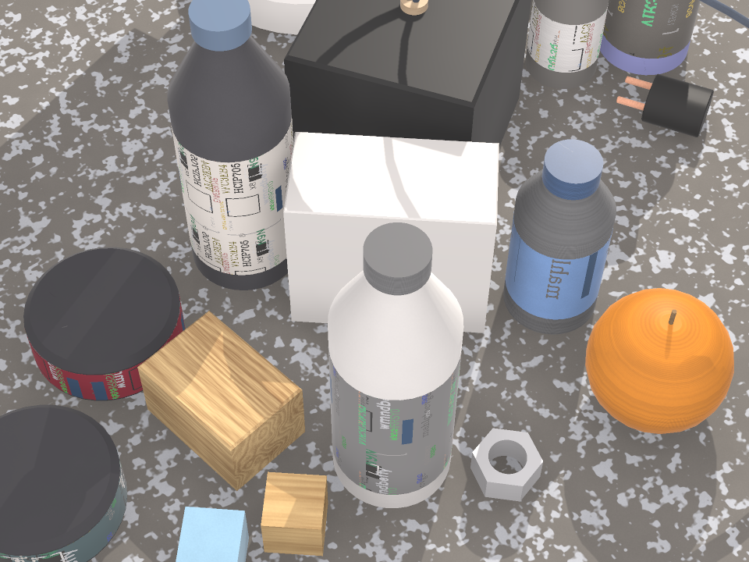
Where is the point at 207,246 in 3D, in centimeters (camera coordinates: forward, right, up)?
(79.1, -9.3, 1.9)

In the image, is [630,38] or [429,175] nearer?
[429,175]

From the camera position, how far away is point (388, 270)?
1.969ft

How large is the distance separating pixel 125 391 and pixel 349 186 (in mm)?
166

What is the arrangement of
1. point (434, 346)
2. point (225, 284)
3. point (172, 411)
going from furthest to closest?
point (225, 284), point (172, 411), point (434, 346)

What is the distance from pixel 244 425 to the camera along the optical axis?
711 mm

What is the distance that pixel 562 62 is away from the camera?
0.89 metres

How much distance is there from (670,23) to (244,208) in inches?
12.23

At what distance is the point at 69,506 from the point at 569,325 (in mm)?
292

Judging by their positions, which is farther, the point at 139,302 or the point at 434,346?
the point at 139,302

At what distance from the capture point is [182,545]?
2.258 feet

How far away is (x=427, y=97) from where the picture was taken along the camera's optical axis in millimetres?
750

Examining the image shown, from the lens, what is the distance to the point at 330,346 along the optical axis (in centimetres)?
65.2

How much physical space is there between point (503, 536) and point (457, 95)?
0.760ft

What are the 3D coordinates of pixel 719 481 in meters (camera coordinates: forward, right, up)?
(0.744, 0.182, -0.106)

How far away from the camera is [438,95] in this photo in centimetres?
74.7

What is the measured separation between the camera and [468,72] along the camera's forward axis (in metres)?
0.76
